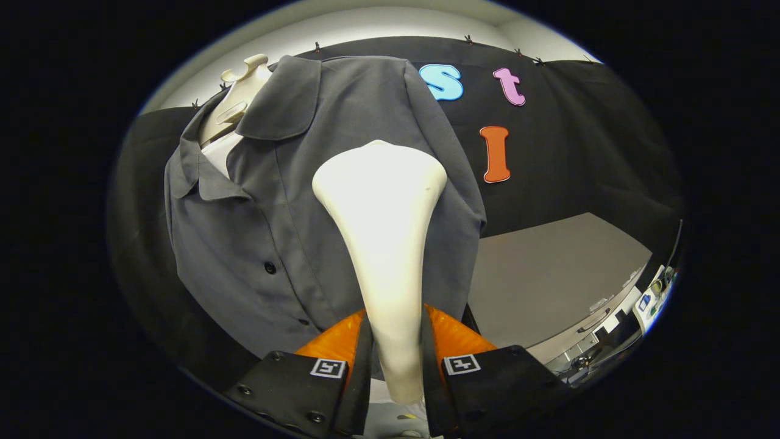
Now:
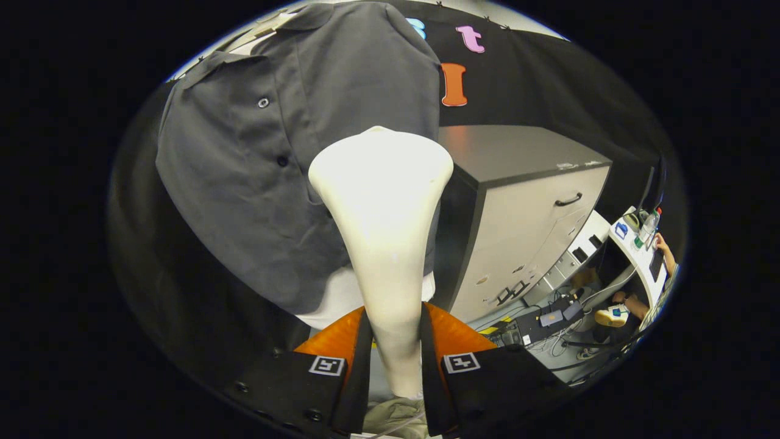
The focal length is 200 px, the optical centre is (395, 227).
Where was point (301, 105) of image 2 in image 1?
[312, 280]
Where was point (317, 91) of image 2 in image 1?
[326, 266]
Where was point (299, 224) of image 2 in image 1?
hidden
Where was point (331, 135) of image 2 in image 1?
[349, 310]
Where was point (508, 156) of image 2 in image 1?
[541, 307]
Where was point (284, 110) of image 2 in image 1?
[294, 282]
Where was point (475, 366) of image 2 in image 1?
on the gripper
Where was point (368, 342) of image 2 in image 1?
on the gripper
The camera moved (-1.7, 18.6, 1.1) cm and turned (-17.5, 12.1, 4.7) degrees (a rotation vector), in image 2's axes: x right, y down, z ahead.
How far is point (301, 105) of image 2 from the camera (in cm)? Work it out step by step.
Match in image 1: (312, 280)
Lens distortion: too large to triangulate
Depth by eye ≈ 17.8 cm
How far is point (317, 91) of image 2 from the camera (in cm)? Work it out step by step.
Match in image 1: (326, 266)
Lens distortion: too large to triangulate
Depth by eye ≈ 17.4 cm
